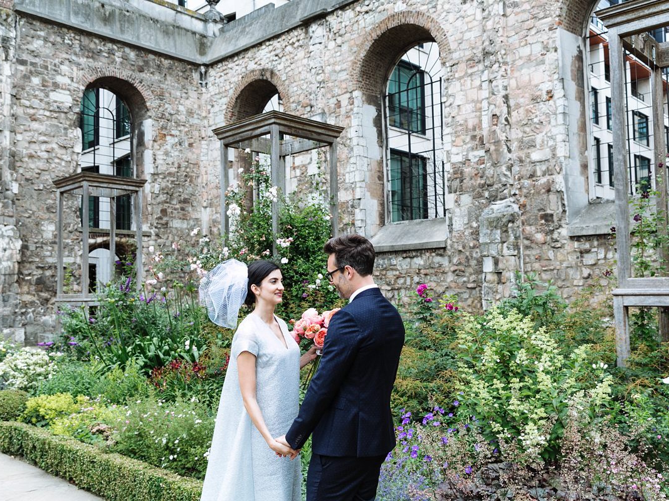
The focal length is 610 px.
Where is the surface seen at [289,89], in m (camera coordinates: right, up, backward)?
(-0.88, 3.18, -11.98)

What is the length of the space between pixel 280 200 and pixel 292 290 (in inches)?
49.7

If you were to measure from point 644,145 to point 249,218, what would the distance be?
49.5 ft

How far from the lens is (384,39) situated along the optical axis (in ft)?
34.8

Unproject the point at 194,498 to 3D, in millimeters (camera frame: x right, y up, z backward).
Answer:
(-760, -1352, -3295)

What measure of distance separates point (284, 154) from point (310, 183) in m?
2.21

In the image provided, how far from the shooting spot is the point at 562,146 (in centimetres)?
819

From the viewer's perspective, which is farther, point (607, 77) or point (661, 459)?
point (607, 77)

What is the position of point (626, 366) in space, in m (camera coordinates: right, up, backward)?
(2.22, -0.89, -4.64)

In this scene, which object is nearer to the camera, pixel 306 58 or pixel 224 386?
pixel 224 386

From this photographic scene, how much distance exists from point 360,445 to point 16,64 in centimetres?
1126

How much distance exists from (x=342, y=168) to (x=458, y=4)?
331cm

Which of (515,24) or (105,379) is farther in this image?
(515,24)

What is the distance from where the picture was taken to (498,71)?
8.79 metres

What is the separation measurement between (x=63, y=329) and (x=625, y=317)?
7.41m

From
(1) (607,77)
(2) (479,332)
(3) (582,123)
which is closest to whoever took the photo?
(2) (479,332)

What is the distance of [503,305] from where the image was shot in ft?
19.4

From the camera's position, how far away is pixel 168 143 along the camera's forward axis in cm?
1294

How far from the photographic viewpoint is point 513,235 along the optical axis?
27.8 feet

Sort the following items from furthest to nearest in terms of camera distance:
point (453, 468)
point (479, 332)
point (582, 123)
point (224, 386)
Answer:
point (582, 123), point (479, 332), point (453, 468), point (224, 386)

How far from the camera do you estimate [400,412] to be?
164 inches

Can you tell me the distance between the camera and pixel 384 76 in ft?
36.9

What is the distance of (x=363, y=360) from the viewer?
81.8 inches
